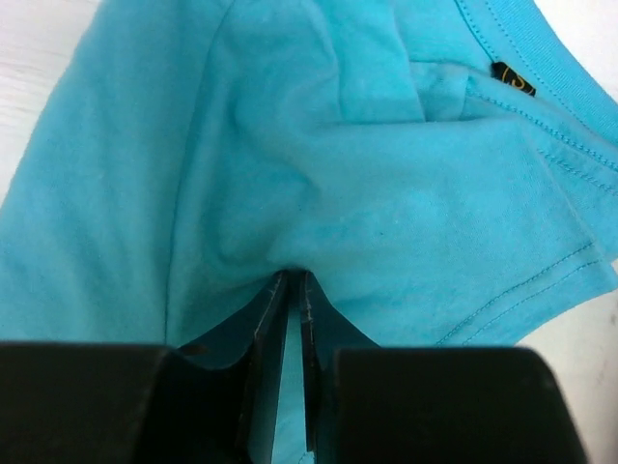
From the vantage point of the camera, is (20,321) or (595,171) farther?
(595,171)

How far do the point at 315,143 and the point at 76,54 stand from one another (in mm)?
81

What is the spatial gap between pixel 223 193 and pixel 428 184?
7.7 centimetres

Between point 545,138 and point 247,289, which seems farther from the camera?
point 545,138

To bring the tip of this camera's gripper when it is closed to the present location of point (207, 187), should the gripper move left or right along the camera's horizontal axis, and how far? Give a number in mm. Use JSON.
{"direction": "left", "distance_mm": 30}

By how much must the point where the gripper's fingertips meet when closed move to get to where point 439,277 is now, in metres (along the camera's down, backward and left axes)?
(0.000, -0.006, -0.060)

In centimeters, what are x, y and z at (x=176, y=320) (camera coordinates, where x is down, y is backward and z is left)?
(3.1, -14.0, 4.9)

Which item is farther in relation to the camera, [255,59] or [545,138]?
[545,138]

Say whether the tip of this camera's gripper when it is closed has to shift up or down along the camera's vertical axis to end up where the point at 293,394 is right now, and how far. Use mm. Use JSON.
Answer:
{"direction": "down", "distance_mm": 45}

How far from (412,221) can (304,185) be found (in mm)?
44

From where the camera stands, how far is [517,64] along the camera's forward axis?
14.2cm

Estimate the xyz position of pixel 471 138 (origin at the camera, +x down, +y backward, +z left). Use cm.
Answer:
(-3.8, -14.2, -6.2)

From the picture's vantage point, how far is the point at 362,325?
0.305ft

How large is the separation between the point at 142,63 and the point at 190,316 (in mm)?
88

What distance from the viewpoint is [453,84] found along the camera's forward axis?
139 millimetres

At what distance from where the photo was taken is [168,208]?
0.134 meters

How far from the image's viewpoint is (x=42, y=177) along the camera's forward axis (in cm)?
12.2

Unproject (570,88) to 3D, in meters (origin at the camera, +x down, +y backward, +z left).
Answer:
(-0.059, -0.147, -0.103)

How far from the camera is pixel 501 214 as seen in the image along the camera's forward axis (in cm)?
15.3

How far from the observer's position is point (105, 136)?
12.4 cm

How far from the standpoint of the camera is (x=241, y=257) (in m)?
0.138

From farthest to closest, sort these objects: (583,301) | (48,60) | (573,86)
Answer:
1. (583,301)
2. (573,86)
3. (48,60)

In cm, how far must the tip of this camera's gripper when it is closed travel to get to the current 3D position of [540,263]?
10.7

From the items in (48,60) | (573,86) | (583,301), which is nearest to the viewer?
(48,60)

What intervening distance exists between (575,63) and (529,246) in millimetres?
73

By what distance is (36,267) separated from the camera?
0.126m
